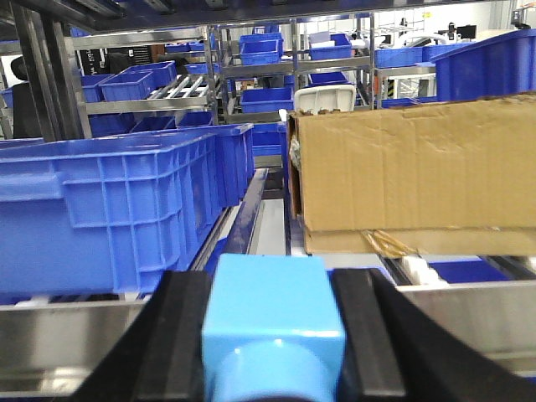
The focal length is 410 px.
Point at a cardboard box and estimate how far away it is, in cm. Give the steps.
Position in the image: (410, 177)
Endpoints: (411, 107), (412, 252)
Size in the image = sqrt((412 - 411)**2 + (252 - 107)**2) = 145 px
Actual size ~ 18.3 cm
Distance = focal length * actual size / size in the image = 410 * 18.3 / 145 = 51.7 cm
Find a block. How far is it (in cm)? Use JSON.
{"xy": [273, 330], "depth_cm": 8.6}
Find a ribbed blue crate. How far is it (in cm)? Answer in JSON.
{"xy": [126, 201], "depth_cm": 43.7}
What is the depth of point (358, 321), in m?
0.09
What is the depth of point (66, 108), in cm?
106.0
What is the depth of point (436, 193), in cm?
51.1
